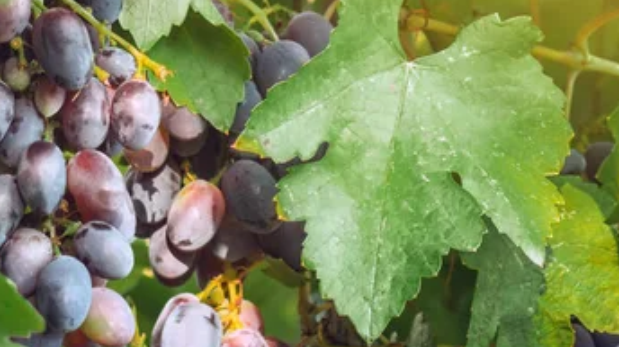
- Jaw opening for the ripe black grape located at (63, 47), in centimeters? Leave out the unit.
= 1.6
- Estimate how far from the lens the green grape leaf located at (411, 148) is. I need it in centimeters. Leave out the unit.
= 54.2
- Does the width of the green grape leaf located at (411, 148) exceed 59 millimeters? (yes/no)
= Yes.
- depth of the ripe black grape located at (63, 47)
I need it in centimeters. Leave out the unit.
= 48.3
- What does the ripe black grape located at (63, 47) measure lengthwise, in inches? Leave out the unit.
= 1.0
